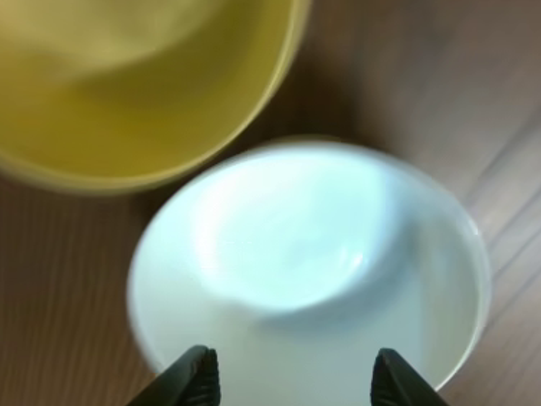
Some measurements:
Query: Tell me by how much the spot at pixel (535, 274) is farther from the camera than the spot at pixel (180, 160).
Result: 4.8 cm.
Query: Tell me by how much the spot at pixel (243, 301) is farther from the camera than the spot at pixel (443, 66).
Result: 4.5 cm.
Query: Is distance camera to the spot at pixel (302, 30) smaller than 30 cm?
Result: Yes.
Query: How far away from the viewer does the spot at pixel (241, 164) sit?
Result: 16.7 cm.
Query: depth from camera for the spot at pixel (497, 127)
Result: 17.2 cm.
